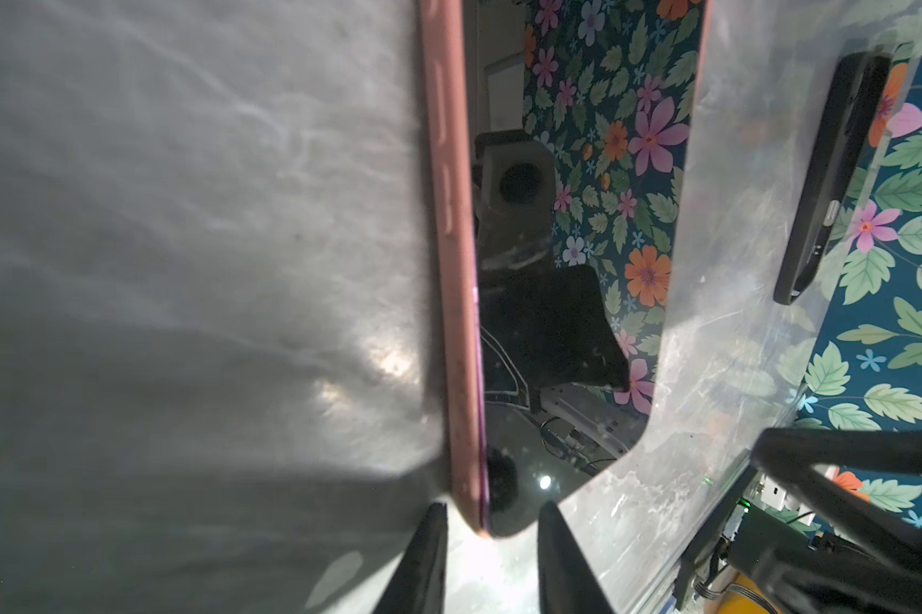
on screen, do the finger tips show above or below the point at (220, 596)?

Above

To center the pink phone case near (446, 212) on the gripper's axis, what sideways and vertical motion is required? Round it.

Left 1 centimeter, up 7 centimeters

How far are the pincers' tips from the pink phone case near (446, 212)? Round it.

Roughly 7 centimeters

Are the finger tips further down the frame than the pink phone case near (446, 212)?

Yes

